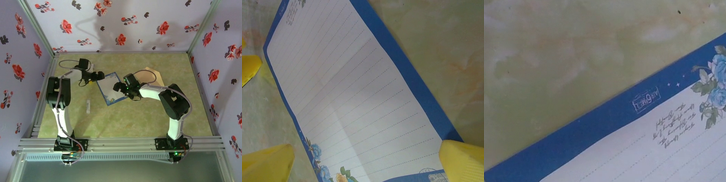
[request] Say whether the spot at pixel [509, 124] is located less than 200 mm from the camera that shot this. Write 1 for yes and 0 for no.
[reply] 1
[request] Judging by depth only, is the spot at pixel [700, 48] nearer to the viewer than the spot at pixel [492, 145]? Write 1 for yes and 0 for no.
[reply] 0
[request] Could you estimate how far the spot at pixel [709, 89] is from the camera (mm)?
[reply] 158 mm
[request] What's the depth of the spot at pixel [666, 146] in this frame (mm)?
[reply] 141 mm
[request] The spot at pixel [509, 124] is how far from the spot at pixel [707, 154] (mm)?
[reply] 113 mm
